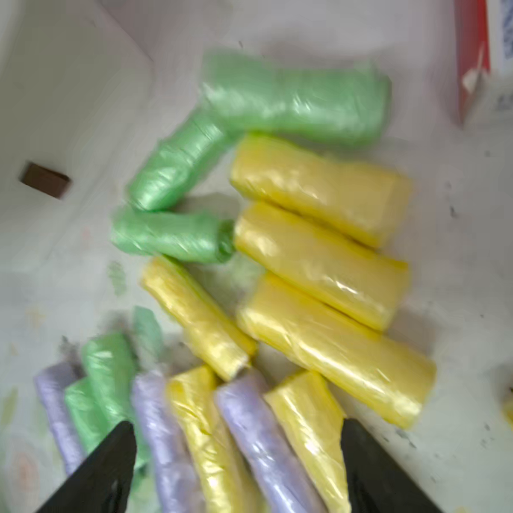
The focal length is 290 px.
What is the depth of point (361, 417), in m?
0.182
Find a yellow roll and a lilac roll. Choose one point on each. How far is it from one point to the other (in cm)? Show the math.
Yellow roll: pixel (216, 340), depth: about 19.2 cm
Lilac roll: pixel (285, 485), depth: about 16.9 cm
Gap across the image: about 8.5 cm
Depth gap = 19.2 - 16.9 = 2.3 cm
Distance = sqrt(gap across the image^2 + depth gap^2) = sqrt(8.5^2 + 2.3^2) = 8.8 cm
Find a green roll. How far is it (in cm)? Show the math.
Pixel: (331, 105)
Opposite edges: (201, 89), (389, 106)
Apparent size = sqrt((389 - 201)^2 + (106 - 89)^2) = 189 px
Actual size: about 10.8 cm
Distance from the camera = focal length * actual size / apparent size = 290 * 10.8 / 189 = 16.6 cm
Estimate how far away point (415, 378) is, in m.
0.142
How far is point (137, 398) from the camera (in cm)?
22.3
